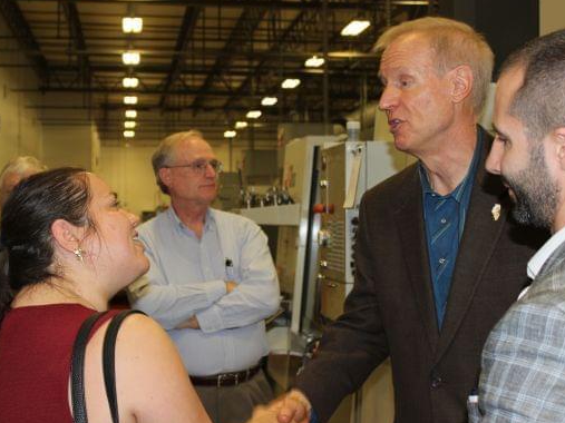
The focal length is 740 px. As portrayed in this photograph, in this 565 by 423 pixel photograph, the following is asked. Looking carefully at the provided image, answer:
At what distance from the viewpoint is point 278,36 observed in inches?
612

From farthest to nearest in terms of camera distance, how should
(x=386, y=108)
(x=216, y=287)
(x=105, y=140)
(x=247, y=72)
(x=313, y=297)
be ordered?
(x=105, y=140), (x=247, y=72), (x=313, y=297), (x=216, y=287), (x=386, y=108)

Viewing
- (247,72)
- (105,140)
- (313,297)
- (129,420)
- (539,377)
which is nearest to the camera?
(539,377)

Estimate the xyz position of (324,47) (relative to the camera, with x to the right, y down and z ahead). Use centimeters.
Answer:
(53, -206, 927)

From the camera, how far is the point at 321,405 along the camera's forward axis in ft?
6.92

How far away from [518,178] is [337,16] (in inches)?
552

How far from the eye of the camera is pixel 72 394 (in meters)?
1.37

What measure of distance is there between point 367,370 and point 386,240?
415mm

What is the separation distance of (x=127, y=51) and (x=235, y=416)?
9392 mm

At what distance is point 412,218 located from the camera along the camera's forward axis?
6.74 ft

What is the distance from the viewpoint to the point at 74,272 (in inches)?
64.5

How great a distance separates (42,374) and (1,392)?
123 millimetres

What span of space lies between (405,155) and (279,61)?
11.6m

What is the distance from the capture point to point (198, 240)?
10.9 feet

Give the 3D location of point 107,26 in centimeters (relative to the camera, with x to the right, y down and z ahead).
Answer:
(-365, -387, 1533)

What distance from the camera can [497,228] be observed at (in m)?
1.87

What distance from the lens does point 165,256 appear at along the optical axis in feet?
10.7

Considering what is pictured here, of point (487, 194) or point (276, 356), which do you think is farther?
point (276, 356)

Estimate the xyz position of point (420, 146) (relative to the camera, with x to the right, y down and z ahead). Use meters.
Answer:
(0.39, -0.18, 2.07)

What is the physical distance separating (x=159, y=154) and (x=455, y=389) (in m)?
2.08

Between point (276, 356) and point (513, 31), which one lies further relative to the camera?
point (276, 356)

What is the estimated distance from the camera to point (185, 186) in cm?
335

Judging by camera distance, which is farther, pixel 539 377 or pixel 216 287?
pixel 216 287
